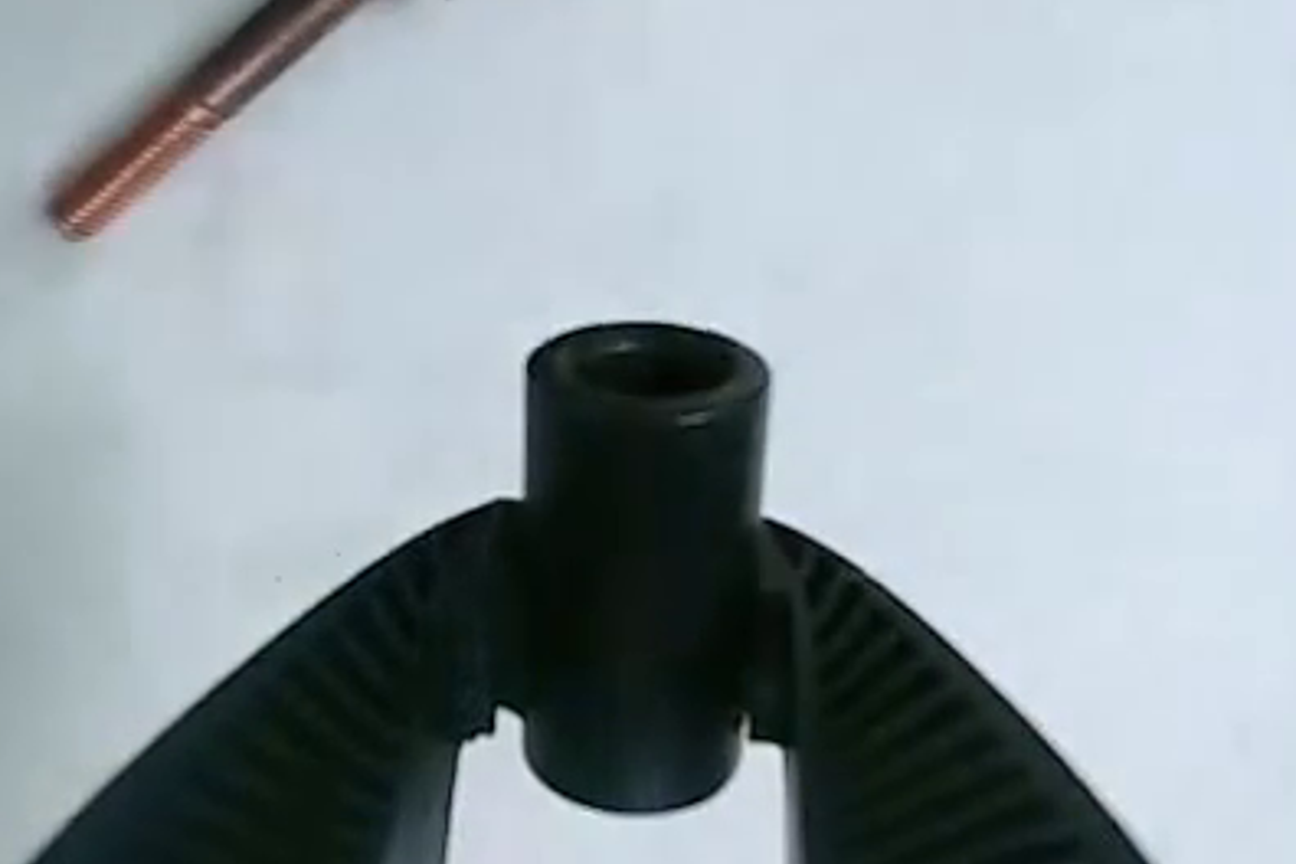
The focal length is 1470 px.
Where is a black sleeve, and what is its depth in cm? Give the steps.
Pixel: (646, 512)
Opposite edges: (638, 322), (638, 813)
Apparent span = 813 − 322 = 491 px
Actual span ≈ 4.3 cm
Depth = focal length × actual span / apparent span = 1470 × 4.3 / 491 = 12.9 cm
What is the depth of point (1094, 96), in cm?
23.9
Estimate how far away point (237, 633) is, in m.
0.234
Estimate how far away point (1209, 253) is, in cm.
24.2
